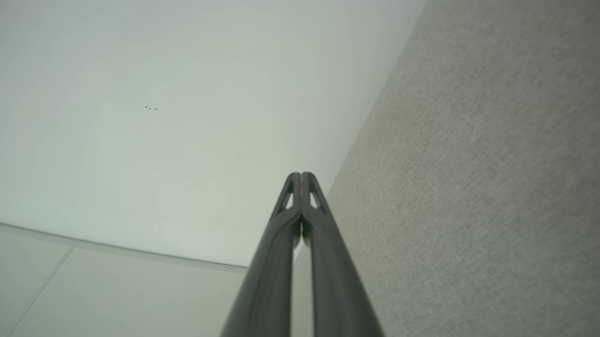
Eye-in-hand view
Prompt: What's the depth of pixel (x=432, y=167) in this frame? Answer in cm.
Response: about 21.0 cm

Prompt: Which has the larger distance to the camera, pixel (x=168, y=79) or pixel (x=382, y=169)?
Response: pixel (x=168, y=79)

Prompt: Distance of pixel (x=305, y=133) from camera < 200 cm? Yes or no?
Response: yes

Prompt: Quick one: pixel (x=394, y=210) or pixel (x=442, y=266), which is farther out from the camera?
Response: pixel (x=394, y=210)

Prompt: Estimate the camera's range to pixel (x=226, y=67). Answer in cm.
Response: about 56.4 cm

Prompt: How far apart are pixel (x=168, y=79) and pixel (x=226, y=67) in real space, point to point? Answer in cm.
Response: about 15.6 cm

